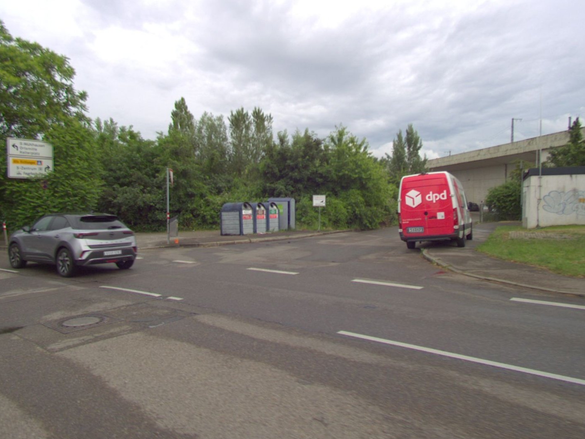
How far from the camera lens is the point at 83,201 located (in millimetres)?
20280

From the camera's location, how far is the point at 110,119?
126 ft

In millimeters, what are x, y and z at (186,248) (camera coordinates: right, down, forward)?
(-4420, 1151, 17115)

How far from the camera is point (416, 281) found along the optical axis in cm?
890

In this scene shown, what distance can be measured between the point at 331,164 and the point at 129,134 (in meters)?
17.6

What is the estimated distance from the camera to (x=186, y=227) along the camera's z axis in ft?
89.2

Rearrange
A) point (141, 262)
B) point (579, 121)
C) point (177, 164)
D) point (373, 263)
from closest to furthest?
point (141, 262)
point (373, 263)
point (177, 164)
point (579, 121)

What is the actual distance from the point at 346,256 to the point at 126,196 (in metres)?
18.0

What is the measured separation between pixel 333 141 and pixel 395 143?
18848 mm

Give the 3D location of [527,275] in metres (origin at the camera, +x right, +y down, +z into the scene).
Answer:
(4.85, 1.12, 8.80)

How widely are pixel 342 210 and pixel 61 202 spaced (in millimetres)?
16278

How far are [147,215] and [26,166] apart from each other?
10.1 meters

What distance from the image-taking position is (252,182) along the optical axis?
1413 inches

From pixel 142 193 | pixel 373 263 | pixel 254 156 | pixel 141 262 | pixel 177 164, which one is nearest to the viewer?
pixel 141 262

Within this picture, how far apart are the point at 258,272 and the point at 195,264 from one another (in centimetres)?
263

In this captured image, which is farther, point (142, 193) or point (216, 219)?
point (142, 193)

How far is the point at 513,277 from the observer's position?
28.9 feet

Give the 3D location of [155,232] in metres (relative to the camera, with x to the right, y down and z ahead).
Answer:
(-3.35, 0.31, 10.03)

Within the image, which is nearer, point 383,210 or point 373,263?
point 373,263

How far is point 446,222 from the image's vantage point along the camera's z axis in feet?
45.0

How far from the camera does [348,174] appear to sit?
93.2ft

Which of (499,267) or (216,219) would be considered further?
(216,219)

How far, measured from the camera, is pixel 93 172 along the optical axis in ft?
72.4
